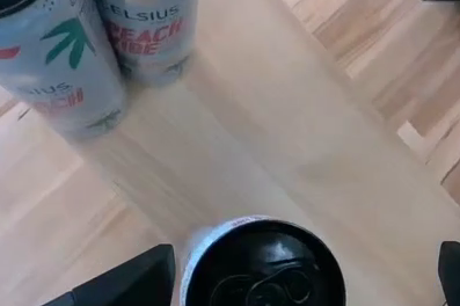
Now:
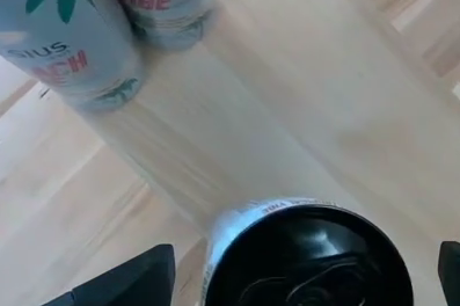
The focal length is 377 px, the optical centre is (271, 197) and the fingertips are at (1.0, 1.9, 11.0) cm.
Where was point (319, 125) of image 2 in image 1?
[282, 156]
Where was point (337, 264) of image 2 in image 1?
[288, 266]
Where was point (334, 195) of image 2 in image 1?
[293, 215]
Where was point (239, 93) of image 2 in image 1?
[212, 126]
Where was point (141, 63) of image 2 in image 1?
[126, 97]
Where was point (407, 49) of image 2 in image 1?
[358, 94]
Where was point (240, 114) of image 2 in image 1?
[213, 144]
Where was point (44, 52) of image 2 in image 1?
[50, 90]
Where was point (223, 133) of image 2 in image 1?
[197, 161]
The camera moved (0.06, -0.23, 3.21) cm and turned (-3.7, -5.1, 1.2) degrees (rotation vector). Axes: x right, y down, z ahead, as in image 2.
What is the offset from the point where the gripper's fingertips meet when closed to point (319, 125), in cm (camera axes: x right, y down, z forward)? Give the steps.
Match in image 1: (282, 156)
Lens distortion: small
Corrected for the turn = (282, 156) rotated by (3.7, 5.1, -1.2) degrees = (315, 130)
Disparity in y = 130 - 125 = 5 px, too small to triangulate
Depth ≈ 25.5 cm
Right of the camera = (x - centre x) · depth / focal length = (319 - 271) · 25.5 / 377 = 3.2 cm
Down from the camera = (y - centre y) · depth / focal length = (125 - 197) · 25.5 / 377 = -4.9 cm
Offset = (right, down, depth) - fingertips = (3.2, -4.9, 25.5) - (1.0, 1.9, 11.0) = (2.2, -6.8, 14.5) cm
Between the fingers? no
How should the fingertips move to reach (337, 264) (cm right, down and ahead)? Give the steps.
Match in image 1: (288, 266)
Lens distortion: small
Corrected for the turn = (288, 266) rotated by (3.7, 5.1, -1.2) degrees = (323, 241)
Disparity in y = 241 - 264 = -23 px
Pixels from centre = 241 - 197 = 44 px
Depth = (focal length · move down - pixels from centre · move ahead) / disparity = (377 · (-0.23) - 44 · 3.21) / (-23) = (-86.71 - 141.24) / (-23) = -227.95 / (-23) = 9.9 cm
Right of the camera = (x - centre x) · depth / focal length = (337 - 271) · 9.9 / 377 = 1.7 cm
Down from the camera = (y - centre y) · depth / focal length = (264 - 197) · 9.9 / 377 = 1.8 cm
Offset = (right, down, depth) - fingertips = (1.7, 1.8, 9.9) - (1.0, 1.9, 11.0) = (0.7, -0.1, -1.1) cm
Between the fingers? yes
